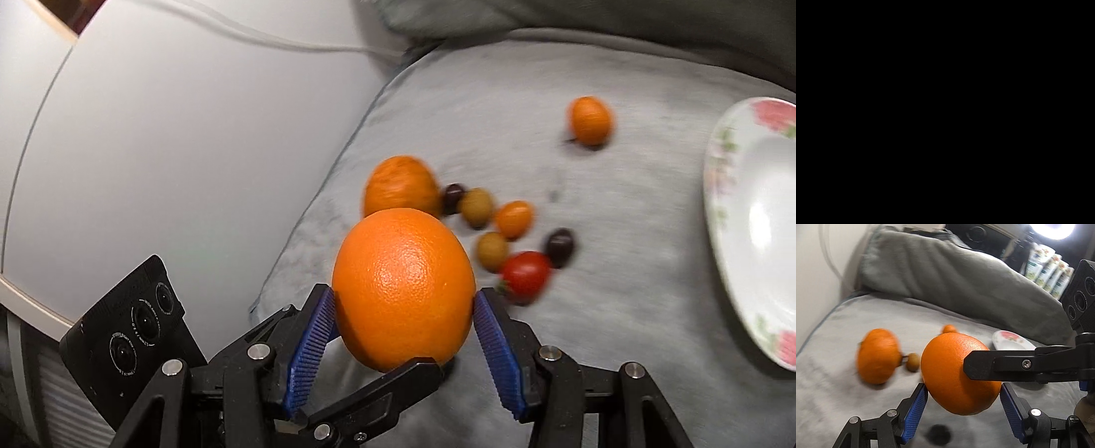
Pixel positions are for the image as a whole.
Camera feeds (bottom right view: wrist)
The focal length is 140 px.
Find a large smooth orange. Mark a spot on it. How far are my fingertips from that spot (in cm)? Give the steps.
Where the fingertips would meet: at (963, 385), depth ≈ 13.1 cm
Large smooth orange: at (948, 361), depth ≈ 9.6 cm
Forward = object depth − fingertip depth = 9.6 − 13.1 = -3.5 cm
Right of the fingertips ≈ -1.0 cm
Down from the fingertips ≈ -2.6 cm
Distance = √(forward² + right² + down²) = √((-3.5)² + (-1.0)² + (-2.6)²) = 4.5 cm
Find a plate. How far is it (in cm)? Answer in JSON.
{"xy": [1012, 341], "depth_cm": 38.3}
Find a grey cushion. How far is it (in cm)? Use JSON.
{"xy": [944, 273], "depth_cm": 31.6}
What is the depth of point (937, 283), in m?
0.33
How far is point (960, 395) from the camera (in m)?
0.09
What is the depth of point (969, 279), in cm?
33.3
